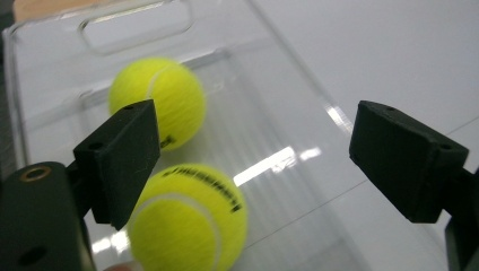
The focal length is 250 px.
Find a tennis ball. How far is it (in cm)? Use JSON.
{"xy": [157, 79], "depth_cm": 15.4}
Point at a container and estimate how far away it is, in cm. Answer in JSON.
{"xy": [327, 225], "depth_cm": 18.0}
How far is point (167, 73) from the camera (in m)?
0.16
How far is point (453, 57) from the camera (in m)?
0.27
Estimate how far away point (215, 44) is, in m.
0.26
